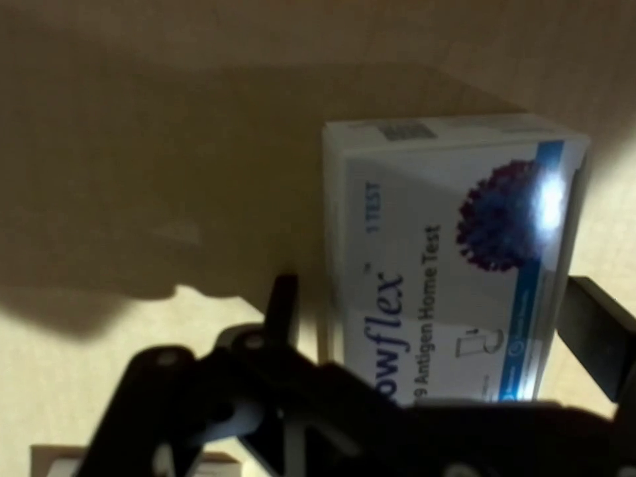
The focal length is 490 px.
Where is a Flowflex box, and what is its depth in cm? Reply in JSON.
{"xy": [452, 189], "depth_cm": 12.8}
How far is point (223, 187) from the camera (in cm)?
13.8
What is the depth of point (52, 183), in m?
0.130
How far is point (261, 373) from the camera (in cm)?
10.4
